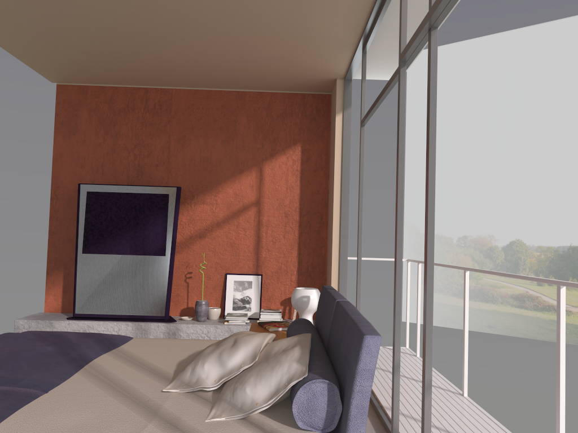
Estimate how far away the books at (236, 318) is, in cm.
589.0
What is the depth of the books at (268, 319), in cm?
587.7
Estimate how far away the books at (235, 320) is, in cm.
590.4
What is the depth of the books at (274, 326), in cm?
394.4
